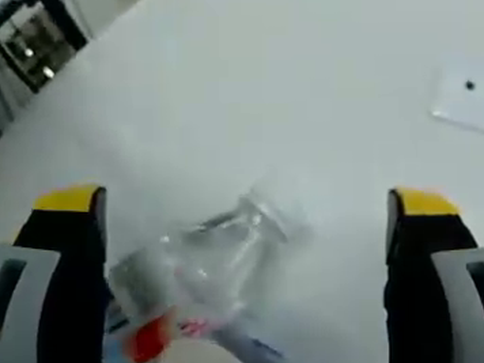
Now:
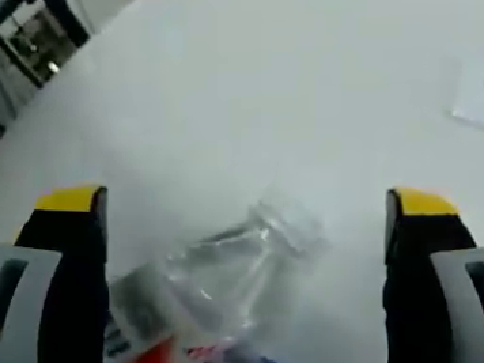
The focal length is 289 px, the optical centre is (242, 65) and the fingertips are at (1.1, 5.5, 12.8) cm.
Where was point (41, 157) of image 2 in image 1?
[39, 157]
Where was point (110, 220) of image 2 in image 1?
[109, 222]
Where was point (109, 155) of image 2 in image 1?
[107, 157]
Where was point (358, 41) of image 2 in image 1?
[346, 46]
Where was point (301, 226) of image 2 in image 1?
[291, 212]
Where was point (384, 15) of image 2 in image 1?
[372, 22]
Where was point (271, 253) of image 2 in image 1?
[260, 238]
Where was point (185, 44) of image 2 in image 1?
[180, 49]
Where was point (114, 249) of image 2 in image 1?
[113, 248]
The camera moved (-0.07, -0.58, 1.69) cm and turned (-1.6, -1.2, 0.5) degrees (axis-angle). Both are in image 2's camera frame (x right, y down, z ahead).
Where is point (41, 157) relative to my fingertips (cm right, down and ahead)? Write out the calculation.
Same point in image 1: (39, 157)
Lens distortion: too large to triangulate
Estimated depth ≈ 25.0 cm
Right of the camera ≈ -22.2 cm
Down from the camera ≈ 10.1 cm
Offset = (right, down, depth) − fingertips = (-22.2, 10.1, 25.0) − (1.1, 5.5, 12.8) = (-23.3, 4.6, 12.2) cm
Would the fingertips close on that exact spot? no
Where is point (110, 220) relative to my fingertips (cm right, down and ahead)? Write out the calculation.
Same point in image 1: (109, 222)
Lens distortion: too large to triangulate
Estimated depth ≈ 17.6 cm
Right of the camera ≈ -9.8 cm
Down from the camera ≈ 11.6 cm
Offset = (right, down, depth) − fingertips = (-9.8, 11.6, 17.6) − (1.1, 5.5, 12.8) = (-10.9, 6.1, 4.8) cm
Would the fingertips close on that exact spot? no
